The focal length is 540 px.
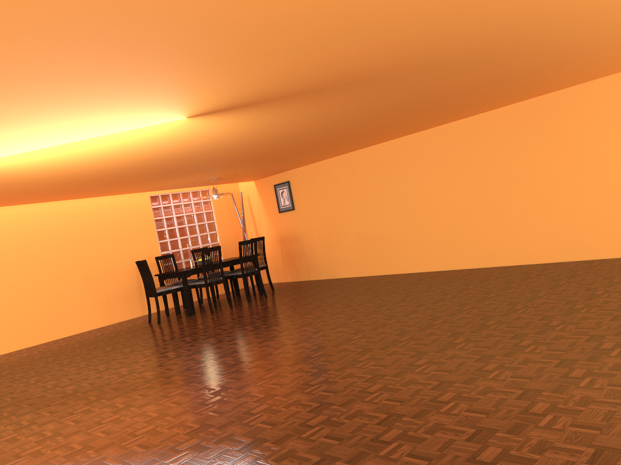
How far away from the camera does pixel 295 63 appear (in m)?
2.80

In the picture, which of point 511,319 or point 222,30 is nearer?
point 222,30

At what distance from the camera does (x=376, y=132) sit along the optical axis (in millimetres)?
5867

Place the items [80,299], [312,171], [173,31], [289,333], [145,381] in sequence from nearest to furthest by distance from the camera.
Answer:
[173,31] → [145,381] → [289,333] → [80,299] → [312,171]

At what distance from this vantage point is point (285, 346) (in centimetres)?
403

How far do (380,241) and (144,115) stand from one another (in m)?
4.42

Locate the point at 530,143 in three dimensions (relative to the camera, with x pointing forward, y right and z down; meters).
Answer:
(5.60, 2.29, -0.92)

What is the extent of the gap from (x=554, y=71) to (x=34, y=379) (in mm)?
5001

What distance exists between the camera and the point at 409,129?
6.15 metres

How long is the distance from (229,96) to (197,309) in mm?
4618

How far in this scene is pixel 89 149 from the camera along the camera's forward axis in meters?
3.97

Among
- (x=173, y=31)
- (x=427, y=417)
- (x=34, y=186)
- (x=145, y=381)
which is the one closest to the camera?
(x=173, y=31)

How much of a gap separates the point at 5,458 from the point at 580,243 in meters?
5.12

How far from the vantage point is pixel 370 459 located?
1.95 meters

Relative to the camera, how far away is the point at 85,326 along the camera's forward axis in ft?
23.4

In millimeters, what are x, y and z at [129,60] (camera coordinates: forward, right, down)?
(2308, -777, -740)

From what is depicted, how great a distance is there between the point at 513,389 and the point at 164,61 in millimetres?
2123

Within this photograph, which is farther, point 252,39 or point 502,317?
point 502,317

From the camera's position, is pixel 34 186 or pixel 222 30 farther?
pixel 34 186

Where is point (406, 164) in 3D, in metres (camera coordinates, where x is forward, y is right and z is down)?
(6.71, 1.20, -0.84)

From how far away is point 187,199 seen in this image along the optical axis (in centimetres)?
845

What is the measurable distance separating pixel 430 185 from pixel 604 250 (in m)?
2.03

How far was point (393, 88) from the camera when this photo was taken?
12.5ft
